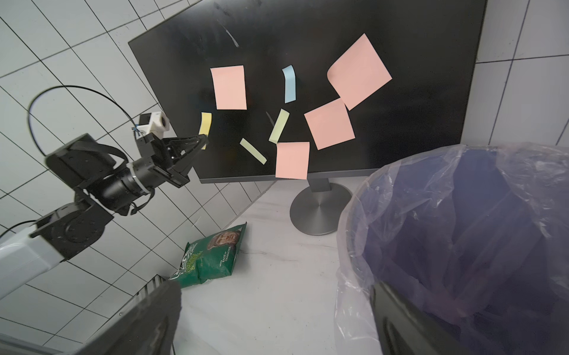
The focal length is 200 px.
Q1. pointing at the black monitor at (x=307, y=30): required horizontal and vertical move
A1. 4.6 centimetres right / 14.2 centimetres up

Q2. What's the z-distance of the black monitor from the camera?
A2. 31.9 centimetres

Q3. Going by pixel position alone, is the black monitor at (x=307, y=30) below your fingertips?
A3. no

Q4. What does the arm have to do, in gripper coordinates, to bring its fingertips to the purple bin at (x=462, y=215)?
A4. 26.7 centimetres right / 8.7 centimetres down / 17.4 centimetres forward

